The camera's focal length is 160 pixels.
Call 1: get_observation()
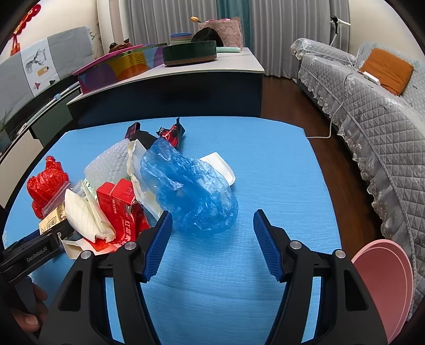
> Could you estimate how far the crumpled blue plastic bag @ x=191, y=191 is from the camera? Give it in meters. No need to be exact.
0.13 m.
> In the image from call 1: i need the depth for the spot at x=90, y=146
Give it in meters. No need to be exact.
0.30 m.
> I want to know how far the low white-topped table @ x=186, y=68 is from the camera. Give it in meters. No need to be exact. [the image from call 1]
0.29 m.
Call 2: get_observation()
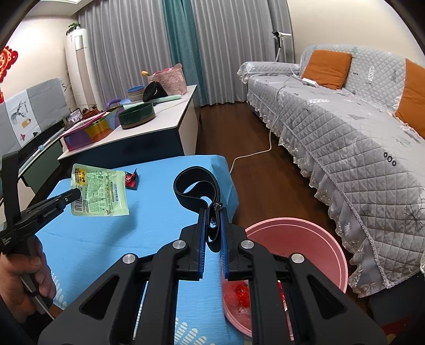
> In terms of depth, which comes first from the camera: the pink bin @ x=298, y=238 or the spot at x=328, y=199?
The pink bin @ x=298, y=238.
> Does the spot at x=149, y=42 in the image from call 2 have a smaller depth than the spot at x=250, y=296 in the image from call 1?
No.
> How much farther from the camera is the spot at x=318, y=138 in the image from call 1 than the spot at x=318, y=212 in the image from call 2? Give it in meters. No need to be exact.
0.17 m.
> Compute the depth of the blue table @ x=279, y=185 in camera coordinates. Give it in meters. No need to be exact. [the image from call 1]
0.19 m.
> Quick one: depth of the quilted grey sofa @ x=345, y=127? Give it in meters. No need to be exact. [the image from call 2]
0.37 m.
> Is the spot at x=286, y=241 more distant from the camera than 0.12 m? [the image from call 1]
No.
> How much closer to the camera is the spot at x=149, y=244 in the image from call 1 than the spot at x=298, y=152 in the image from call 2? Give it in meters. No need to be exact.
0.66 m.
